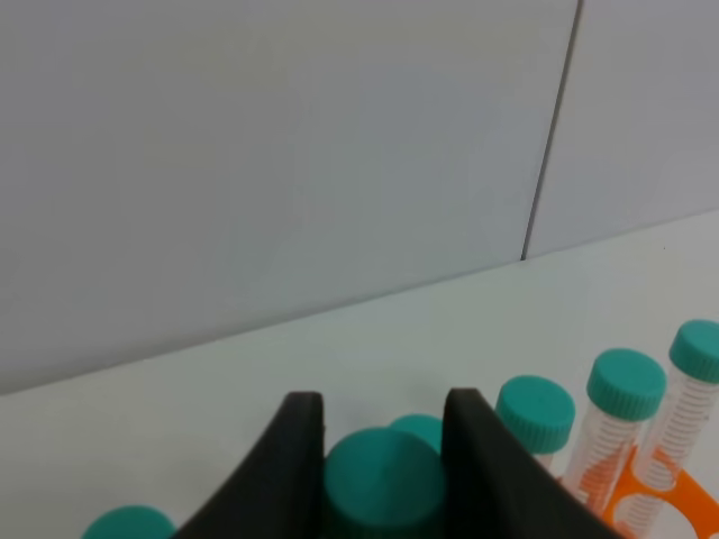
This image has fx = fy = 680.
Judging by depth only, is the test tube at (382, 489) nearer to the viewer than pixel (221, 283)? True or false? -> true
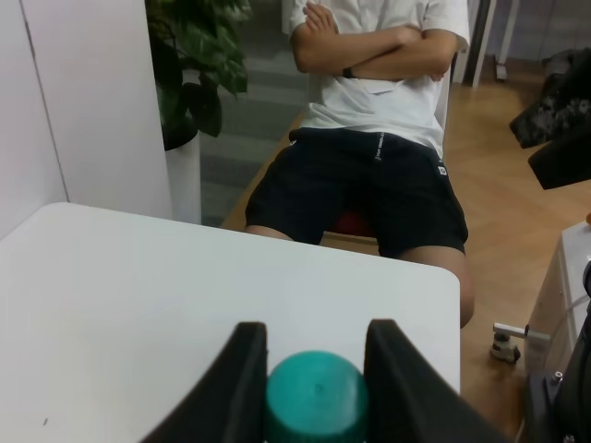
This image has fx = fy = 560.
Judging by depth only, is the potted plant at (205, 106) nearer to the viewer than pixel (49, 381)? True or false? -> false
